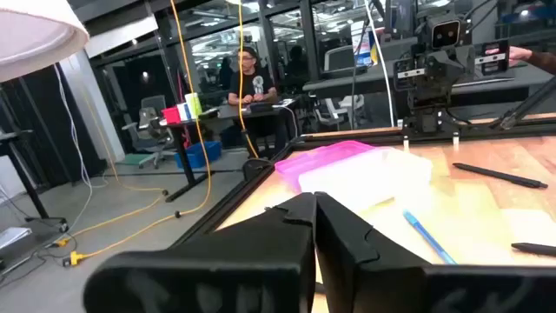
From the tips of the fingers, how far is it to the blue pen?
It measures 36.0 cm.
